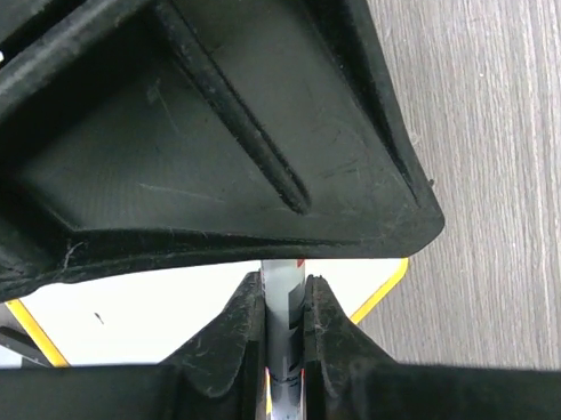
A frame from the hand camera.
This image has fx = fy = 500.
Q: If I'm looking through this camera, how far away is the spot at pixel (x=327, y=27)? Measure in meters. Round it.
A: Depth: 0.07m.
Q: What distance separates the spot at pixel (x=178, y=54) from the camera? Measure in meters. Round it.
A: 0.07m, roughly.
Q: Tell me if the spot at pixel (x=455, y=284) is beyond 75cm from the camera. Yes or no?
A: No.
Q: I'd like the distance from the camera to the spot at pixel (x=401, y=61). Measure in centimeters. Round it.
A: That's 33cm.
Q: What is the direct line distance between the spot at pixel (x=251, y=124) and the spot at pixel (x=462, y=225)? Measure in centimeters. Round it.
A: Estimated: 29cm.
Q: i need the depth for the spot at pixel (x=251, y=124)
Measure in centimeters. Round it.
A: I'd estimate 8cm.
